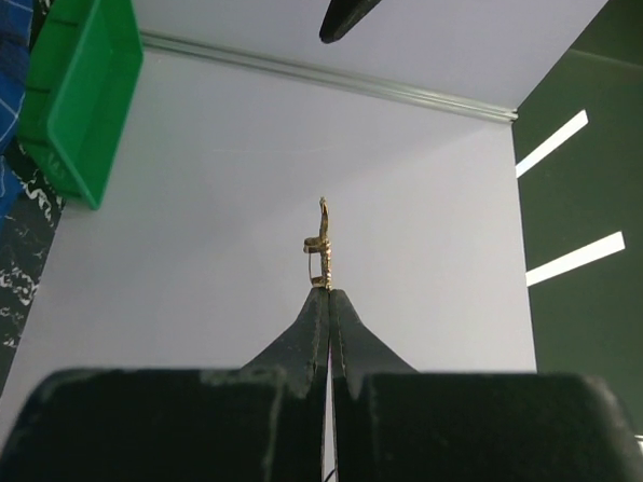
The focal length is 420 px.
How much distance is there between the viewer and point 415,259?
84.1 cm

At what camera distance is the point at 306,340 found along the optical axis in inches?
3.79

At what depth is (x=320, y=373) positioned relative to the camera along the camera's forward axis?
7.9 centimetres

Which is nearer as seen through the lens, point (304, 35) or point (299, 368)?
point (299, 368)

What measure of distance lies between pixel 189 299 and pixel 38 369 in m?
0.243

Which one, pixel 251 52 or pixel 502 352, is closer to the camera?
pixel 502 352

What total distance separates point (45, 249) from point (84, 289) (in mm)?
91

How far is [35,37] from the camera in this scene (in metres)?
0.584

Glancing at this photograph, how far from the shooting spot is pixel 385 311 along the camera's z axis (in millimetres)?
789

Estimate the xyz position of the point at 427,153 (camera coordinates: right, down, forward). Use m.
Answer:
(0.239, -0.196, 0.942)

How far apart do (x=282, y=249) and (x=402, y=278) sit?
24.0 cm

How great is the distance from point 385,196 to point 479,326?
1.047ft

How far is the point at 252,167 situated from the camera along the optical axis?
846mm

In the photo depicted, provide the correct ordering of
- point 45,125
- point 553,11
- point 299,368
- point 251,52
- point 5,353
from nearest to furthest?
point 299,368 < point 45,125 < point 5,353 < point 553,11 < point 251,52

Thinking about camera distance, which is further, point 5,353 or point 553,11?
point 553,11

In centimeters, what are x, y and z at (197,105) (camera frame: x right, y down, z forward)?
(-25.6, -28.2, 87.9)

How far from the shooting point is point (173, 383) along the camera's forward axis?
34 mm

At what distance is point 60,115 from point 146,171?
165 mm

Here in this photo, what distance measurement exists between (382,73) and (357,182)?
10.53 inches

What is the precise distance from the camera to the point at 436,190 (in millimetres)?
911

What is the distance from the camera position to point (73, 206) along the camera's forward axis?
0.759 meters

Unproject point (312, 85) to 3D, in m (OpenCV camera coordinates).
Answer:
(-0.020, -0.349, 0.947)

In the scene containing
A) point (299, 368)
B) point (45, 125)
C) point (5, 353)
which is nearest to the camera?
point (299, 368)
